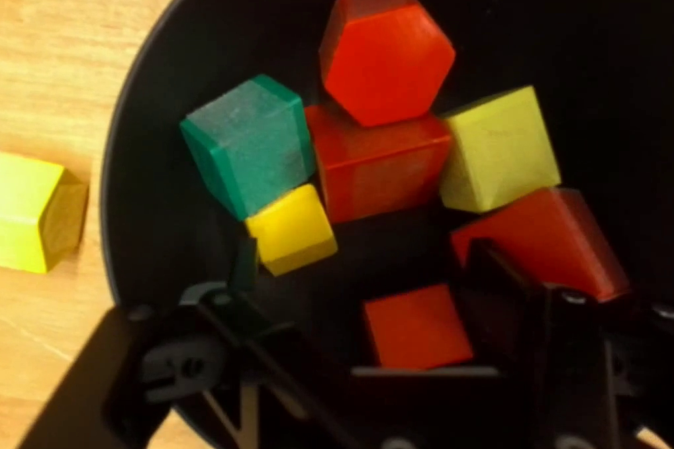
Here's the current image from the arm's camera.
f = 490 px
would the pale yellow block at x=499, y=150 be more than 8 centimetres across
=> No.
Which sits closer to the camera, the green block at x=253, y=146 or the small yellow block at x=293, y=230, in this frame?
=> The green block.
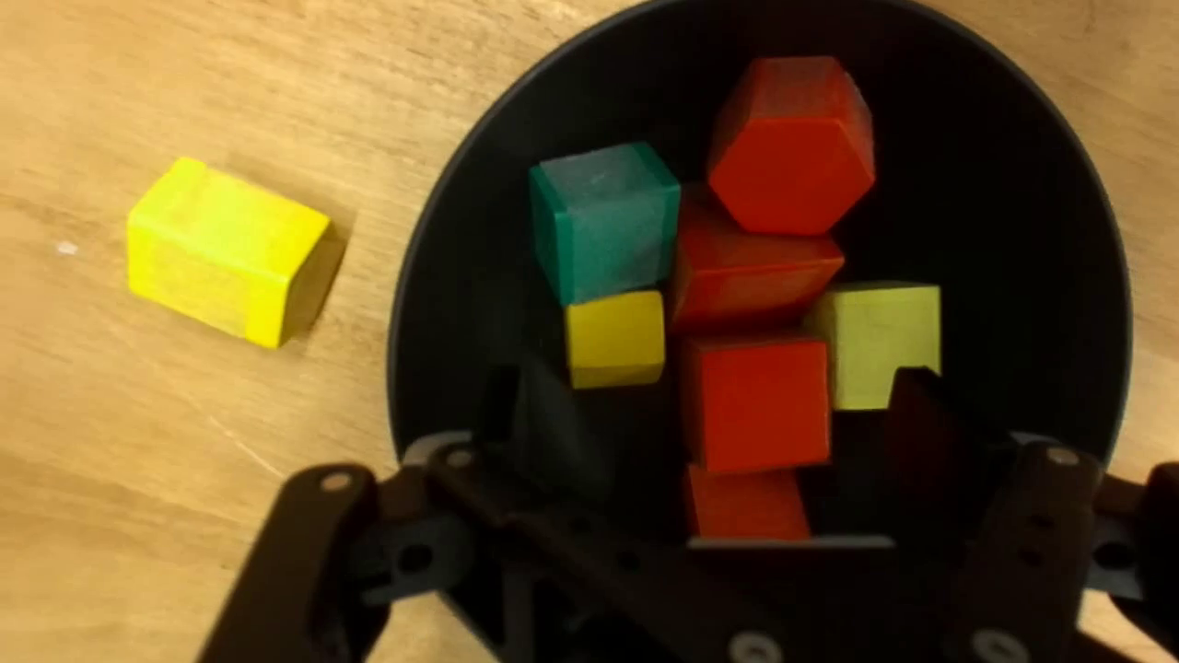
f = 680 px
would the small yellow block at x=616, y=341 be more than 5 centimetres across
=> No.
